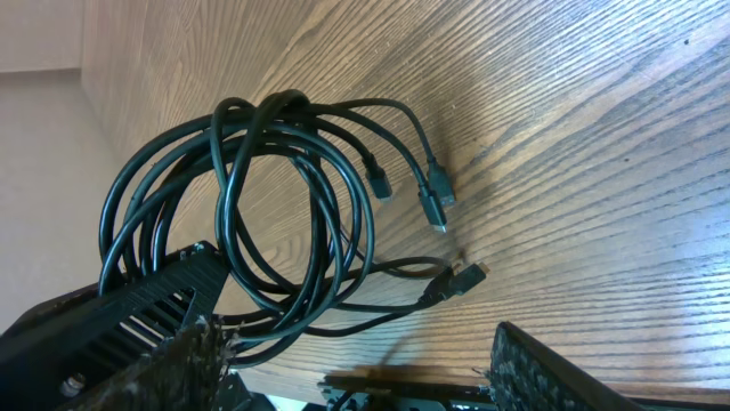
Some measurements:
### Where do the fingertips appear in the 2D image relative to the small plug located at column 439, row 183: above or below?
Below.

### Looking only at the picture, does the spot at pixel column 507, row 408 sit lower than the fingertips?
Yes.

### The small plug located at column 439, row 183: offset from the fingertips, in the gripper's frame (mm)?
right by 58; down by 32; forward by 191

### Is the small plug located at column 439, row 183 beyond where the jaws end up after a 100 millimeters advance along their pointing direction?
Yes.

